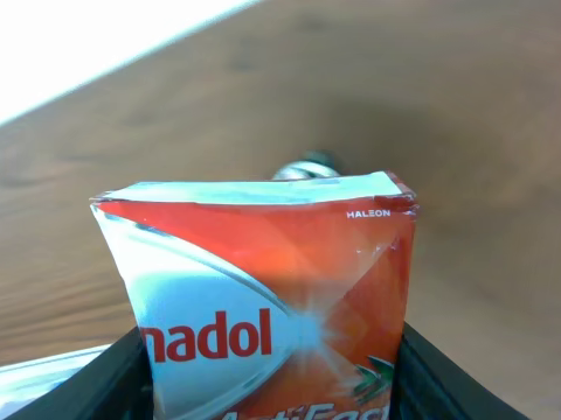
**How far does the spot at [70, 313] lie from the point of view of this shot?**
39.5 centimetres

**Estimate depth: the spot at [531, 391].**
26.7 centimetres

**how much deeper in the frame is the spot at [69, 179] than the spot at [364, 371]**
38.0 centimetres

